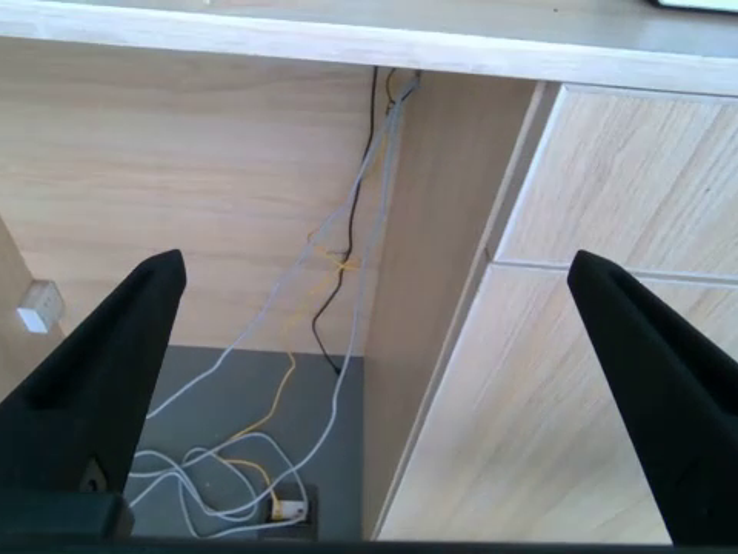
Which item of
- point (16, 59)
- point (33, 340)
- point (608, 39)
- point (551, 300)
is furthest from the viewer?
point (33, 340)

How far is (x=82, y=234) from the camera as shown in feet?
3.311

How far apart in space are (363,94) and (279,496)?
78.2 cm

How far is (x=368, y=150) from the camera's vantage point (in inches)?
33.79

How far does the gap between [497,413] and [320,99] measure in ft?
1.803

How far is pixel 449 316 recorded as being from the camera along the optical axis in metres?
0.424

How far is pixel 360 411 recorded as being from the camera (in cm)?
117.1

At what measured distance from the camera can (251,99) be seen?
0.813 meters

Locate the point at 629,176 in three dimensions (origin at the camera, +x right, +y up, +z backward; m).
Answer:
(0.147, 0.057, -0.302)

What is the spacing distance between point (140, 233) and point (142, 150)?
0.193 metres

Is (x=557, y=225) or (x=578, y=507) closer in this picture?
(x=557, y=225)

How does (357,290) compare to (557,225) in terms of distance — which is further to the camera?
(357,290)

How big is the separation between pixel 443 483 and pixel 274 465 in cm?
55.1

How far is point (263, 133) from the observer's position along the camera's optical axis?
852 mm

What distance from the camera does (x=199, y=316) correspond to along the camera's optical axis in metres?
1.179

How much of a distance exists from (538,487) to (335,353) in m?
0.699

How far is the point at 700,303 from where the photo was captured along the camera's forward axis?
15.06 inches

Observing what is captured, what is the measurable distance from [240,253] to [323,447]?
1.480 ft

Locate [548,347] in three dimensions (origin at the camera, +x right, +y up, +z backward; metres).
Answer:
(0.142, -0.056, -0.419)

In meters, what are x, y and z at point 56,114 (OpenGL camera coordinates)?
(-0.511, 0.266, -0.832)

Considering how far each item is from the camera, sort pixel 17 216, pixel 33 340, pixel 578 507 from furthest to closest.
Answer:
pixel 33 340 > pixel 17 216 > pixel 578 507

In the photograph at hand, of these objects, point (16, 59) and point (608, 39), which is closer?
point (608, 39)

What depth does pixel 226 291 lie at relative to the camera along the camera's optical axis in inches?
43.98
